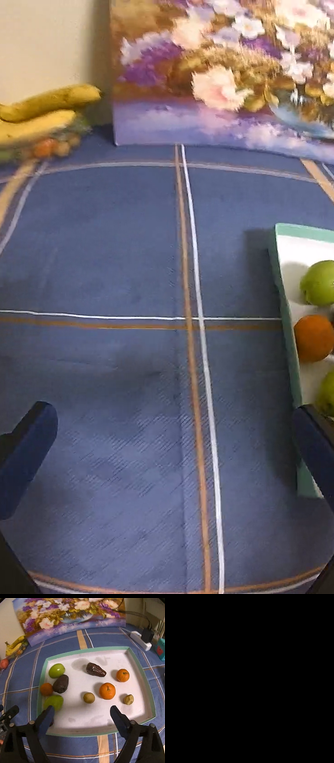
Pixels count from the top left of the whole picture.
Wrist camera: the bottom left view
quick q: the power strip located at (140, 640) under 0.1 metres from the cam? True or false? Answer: false
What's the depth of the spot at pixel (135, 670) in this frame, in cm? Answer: The depth is 19.9 centimetres.
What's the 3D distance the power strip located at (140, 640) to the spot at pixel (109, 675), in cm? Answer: That's roughly 25.4 centimetres.
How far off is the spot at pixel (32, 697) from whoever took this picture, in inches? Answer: Its depth is about 8.4 inches.
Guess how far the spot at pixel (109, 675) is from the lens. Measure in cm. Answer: Looks like 20.7 centimetres.
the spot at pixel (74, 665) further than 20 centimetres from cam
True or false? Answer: true
